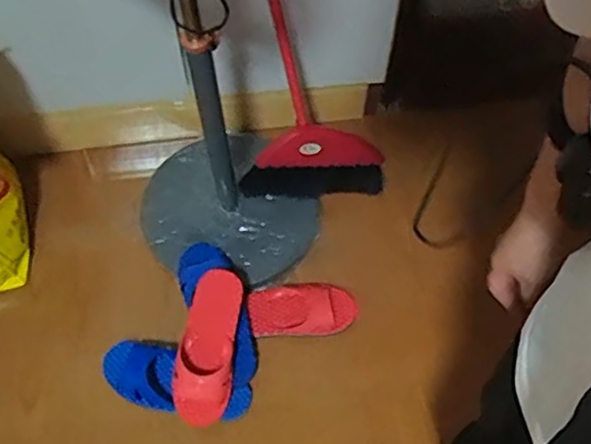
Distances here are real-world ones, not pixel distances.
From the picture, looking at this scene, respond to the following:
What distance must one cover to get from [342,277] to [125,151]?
53.1 cm

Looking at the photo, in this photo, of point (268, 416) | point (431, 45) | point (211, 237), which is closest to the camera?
point (268, 416)

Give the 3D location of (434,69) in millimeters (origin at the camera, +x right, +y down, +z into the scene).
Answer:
(349, -382, 1607)

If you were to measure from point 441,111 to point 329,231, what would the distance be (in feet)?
1.775

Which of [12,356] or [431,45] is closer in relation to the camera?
[12,356]

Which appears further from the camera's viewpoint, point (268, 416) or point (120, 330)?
point (120, 330)

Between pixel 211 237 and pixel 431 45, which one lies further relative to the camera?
pixel 431 45

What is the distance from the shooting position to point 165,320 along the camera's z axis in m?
1.264

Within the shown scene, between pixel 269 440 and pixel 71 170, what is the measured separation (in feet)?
2.274

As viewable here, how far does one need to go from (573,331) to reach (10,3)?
43.01 inches

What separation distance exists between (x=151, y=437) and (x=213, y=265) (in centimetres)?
31.5

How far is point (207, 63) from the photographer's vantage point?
0.926 metres

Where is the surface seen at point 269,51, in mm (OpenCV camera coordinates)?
(-49, -321, 1221)

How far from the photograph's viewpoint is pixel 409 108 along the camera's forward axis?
1.577 m

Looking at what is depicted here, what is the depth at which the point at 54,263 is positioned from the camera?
1.319 metres

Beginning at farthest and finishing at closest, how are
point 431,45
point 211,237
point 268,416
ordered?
point 431,45
point 211,237
point 268,416

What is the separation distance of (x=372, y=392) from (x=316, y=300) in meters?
0.196

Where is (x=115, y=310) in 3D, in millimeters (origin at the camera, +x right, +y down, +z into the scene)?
(-353, 173, 1268)

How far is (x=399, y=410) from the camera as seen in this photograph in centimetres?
115.2

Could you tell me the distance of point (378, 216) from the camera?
130.2 cm

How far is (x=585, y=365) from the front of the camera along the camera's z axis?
0.400 metres

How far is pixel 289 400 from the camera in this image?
1.132 metres

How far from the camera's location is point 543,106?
5.464ft
